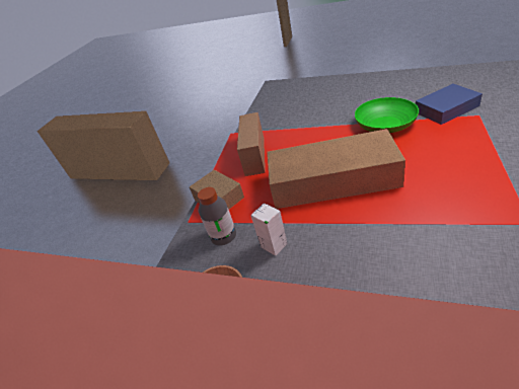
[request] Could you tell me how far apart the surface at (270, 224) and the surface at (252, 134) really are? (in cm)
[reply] 27.1 cm
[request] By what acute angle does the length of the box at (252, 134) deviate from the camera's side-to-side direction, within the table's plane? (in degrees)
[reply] 89 deg
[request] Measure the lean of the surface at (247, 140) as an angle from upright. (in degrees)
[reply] 90 deg
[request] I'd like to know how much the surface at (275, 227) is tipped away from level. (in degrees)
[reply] 90 deg
